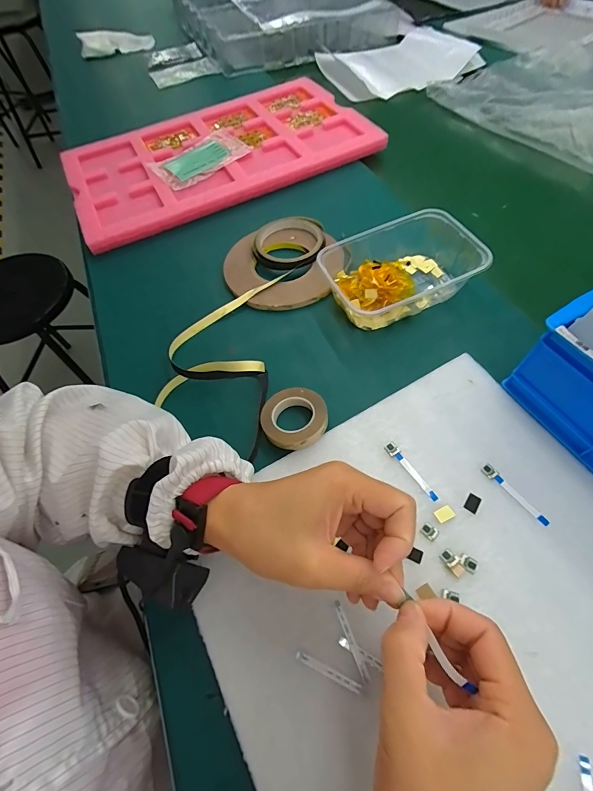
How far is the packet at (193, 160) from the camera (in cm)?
58.8
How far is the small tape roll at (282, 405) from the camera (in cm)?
34.5
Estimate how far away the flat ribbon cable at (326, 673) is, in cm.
24.3
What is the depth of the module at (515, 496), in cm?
29.2
